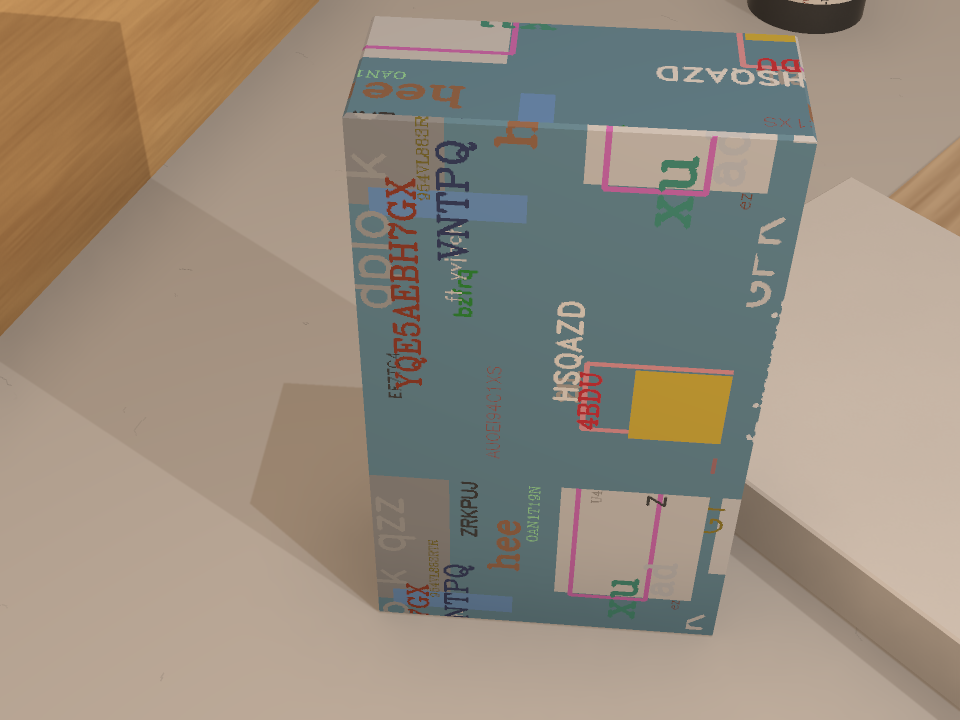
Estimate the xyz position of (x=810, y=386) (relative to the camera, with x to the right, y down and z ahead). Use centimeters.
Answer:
(10.1, 0.8, 40.2)

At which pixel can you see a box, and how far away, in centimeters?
[567, 308], 28.7 centimeters

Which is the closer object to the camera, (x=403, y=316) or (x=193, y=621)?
(x=403, y=316)

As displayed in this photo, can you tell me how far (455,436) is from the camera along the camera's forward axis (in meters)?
0.317

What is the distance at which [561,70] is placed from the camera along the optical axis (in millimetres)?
271

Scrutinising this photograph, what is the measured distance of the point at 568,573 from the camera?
0.349m

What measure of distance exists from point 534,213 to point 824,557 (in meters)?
0.149

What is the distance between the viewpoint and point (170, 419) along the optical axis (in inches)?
16.66

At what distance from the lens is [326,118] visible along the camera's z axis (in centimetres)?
55.5

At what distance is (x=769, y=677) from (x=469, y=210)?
16.3 centimetres

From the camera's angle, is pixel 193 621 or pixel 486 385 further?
pixel 193 621

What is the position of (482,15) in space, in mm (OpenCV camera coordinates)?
(1, -163, 622)

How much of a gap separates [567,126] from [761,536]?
0.555 ft

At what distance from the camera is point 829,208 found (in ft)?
1.543

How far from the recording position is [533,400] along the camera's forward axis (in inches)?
12.07

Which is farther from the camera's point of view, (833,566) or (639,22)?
(639,22)

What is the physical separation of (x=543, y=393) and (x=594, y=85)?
75 millimetres

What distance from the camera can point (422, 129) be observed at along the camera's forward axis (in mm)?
259
